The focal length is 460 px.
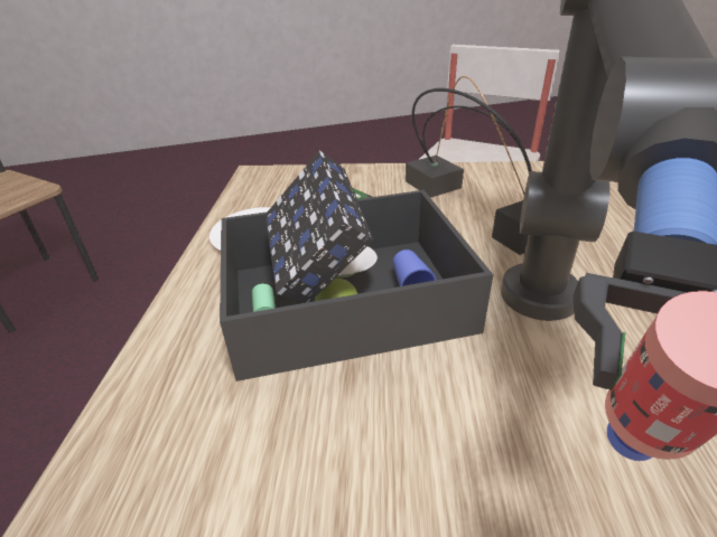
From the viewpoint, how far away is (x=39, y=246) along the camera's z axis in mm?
2180

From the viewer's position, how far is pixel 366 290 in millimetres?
855

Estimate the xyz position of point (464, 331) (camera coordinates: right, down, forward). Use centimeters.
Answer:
(17.0, 10.2, 74.4)

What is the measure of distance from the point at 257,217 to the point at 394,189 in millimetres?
457

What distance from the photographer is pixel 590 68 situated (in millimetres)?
595

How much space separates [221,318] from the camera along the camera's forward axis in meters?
0.626

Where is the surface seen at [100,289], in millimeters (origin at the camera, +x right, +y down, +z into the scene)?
(-1147, 92, 2020)

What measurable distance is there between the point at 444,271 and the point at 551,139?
0.298m

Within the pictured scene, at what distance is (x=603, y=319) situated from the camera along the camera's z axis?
0.274 metres

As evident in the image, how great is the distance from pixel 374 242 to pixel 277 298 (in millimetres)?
243

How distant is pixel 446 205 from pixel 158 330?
2.305 feet

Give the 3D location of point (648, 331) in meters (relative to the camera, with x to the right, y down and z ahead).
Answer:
(0.138, 0.030, 0.222)

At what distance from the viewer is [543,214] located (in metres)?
0.686

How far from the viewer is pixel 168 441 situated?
0.608 metres

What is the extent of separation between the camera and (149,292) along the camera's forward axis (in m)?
1.989

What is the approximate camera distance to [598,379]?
26.4cm

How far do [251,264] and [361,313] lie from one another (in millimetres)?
340

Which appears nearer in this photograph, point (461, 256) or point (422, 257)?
point (461, 256)

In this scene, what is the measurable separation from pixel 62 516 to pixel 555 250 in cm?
75.1
